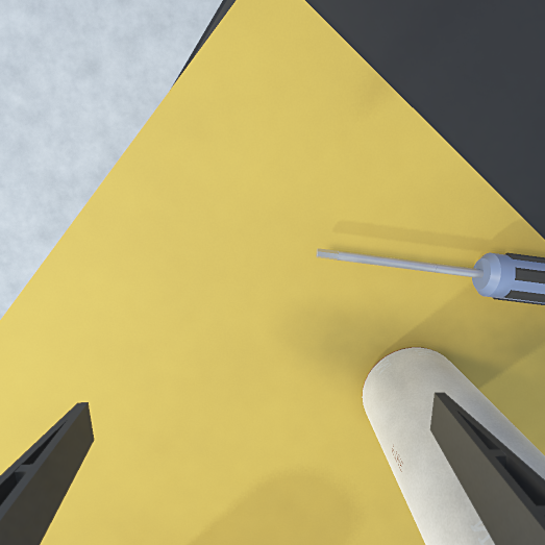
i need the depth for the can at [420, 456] 0.152m
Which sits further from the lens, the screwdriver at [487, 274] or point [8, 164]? Point [8, 164]
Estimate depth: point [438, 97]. 0.189m
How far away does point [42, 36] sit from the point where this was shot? 0.998m
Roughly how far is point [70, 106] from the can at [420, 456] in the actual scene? 1.169m
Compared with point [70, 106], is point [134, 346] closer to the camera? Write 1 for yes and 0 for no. 1
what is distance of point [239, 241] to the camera 0.200m
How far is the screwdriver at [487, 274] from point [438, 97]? 0.086m
